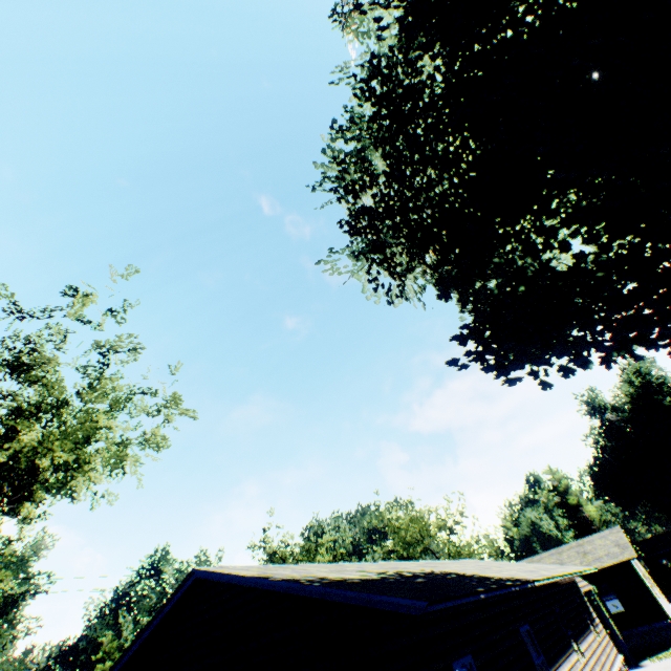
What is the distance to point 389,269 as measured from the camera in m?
15.9

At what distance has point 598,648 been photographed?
15.0m

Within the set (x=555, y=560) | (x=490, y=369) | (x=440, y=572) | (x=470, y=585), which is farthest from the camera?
(x=555, y=560)

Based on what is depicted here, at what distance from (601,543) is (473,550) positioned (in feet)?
178

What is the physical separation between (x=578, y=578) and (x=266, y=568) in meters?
21.0

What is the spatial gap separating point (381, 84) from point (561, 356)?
13519 millimetres

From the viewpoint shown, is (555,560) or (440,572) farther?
(555,560)

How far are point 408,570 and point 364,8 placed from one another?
82.1 ft

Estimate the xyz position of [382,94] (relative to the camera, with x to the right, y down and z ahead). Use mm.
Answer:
(1913, -9867, 13758)

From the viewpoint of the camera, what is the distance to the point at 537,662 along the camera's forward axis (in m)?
9.77

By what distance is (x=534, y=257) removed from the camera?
33.6 ft

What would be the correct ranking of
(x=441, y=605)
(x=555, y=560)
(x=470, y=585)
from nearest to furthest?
(x=441, y=605) → (x=470, y=585) → (x=555, y=560)

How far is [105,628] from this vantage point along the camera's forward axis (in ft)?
196

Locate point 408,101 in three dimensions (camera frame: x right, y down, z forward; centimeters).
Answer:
(312, -1003, 1437)

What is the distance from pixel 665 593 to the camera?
42.5 meters

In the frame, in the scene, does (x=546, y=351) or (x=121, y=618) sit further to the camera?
(x=121, y=618)

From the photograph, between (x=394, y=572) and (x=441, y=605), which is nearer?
(x=441, y=605)

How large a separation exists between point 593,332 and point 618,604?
36821 millimetres

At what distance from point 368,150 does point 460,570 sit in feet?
60.8

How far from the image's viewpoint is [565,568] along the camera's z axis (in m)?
16.0

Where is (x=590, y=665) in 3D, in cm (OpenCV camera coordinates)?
(990, 1278, 1301)

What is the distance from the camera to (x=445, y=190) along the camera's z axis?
43.1 feet

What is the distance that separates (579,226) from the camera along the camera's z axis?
1429cm
